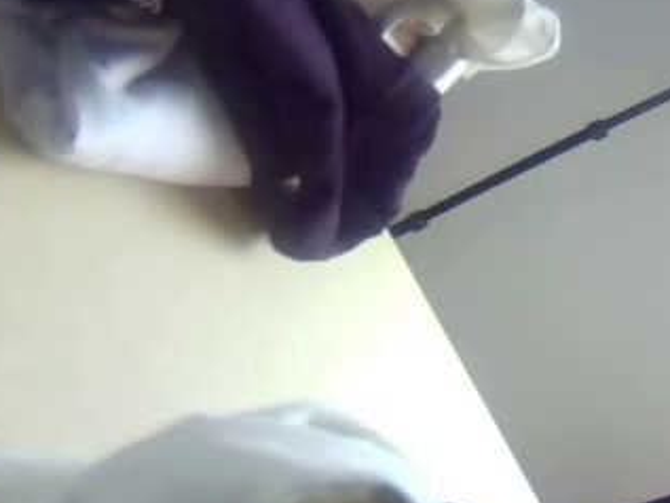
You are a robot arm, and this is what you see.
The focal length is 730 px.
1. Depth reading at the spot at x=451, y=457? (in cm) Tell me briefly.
The spot at x=451, y=457 appears at a camera distance of 39.6 cm.
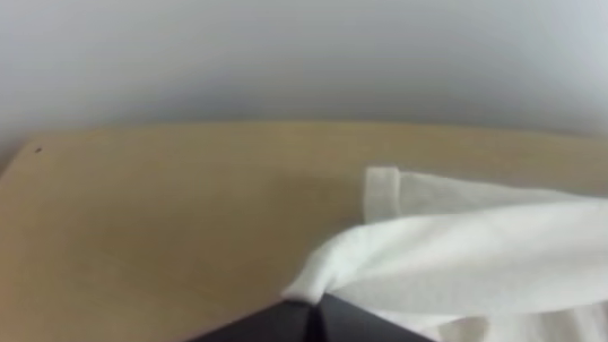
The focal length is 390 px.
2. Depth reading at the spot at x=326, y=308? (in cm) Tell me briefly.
The spot at x=326, y=308 appears at a camera distance of 8.6 cm.
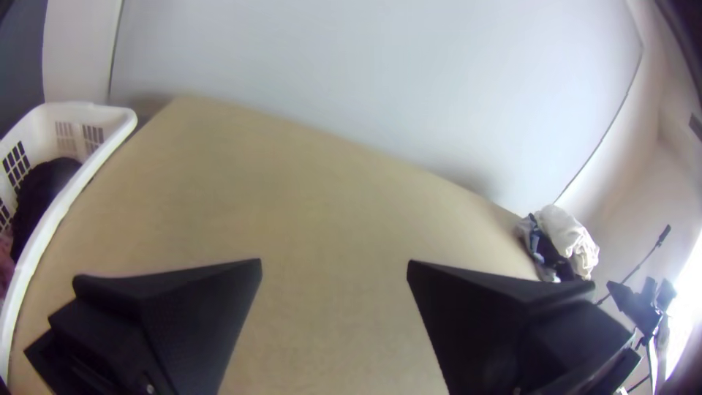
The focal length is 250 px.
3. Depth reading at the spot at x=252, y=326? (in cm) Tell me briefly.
The spot at x=252, y=326 appears at a camera distance of 21.4 cm.
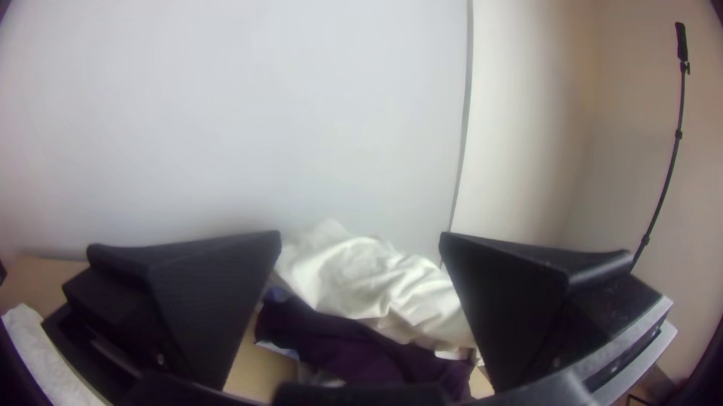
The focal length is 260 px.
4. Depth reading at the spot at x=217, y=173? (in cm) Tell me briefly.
The spot at x=217, y=173 appears at a camera distance of 49.2 cm.
